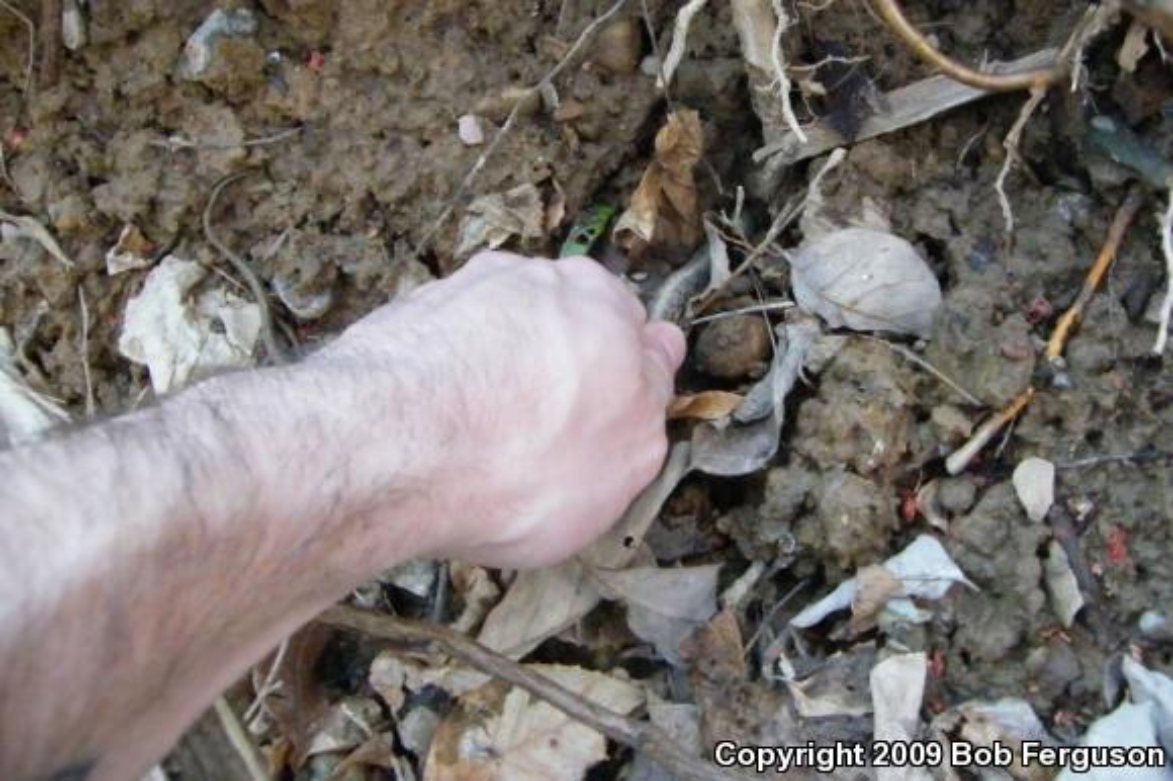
> Would you say the small rock at (735, 349) is wider than 1.9 inches? Yes or no?
No.
> Report the point-to-point distance between the small rock at (735, 349) and the root at (1095, 274). No need to be exact.
4 inches.
